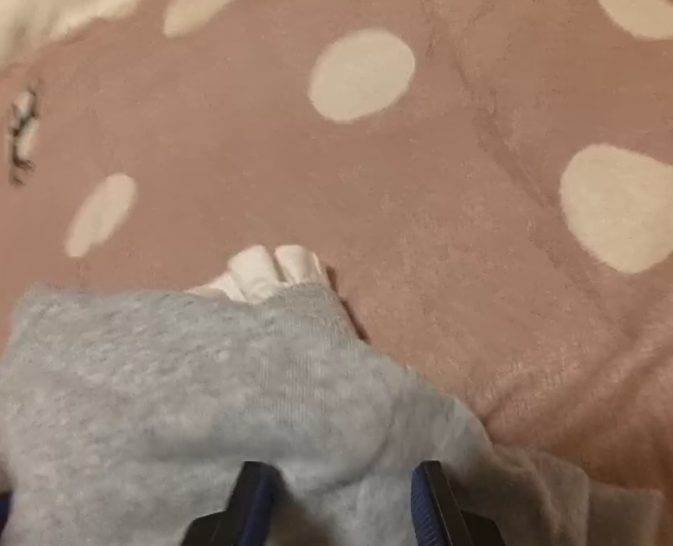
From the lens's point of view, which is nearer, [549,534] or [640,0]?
[549,534]

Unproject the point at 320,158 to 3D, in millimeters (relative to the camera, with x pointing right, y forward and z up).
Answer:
(-9, 262, 62)

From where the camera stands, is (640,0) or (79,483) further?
(640,0)

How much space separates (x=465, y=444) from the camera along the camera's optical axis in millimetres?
105

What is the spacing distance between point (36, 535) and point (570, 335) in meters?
0.185

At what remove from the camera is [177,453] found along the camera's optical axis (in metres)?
0.115

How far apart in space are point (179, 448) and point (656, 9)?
34.8 cm

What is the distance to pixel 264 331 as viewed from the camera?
12.4 cm

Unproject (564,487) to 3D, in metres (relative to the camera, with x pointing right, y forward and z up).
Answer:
(0.054, 0.099, -0.049)

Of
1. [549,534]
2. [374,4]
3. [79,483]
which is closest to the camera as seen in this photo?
[549,534]

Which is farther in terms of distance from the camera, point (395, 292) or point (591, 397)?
point (395, 292)

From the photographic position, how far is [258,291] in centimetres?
16.6

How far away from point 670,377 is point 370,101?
214mm

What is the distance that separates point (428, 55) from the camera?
0.271m

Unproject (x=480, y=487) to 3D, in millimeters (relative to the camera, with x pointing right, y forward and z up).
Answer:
(33, 101, -48)

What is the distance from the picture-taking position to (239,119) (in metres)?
0.305

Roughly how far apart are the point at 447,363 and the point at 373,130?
0.487 ft

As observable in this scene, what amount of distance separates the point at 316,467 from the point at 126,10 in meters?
0.483

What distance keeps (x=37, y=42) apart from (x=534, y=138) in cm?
55.2

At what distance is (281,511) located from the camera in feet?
0.349

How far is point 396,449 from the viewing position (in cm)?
10.6

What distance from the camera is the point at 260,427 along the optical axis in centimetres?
11.0

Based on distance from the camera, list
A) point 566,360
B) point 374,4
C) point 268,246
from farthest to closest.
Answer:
point 374,4 > point 268,246 > point 566,360
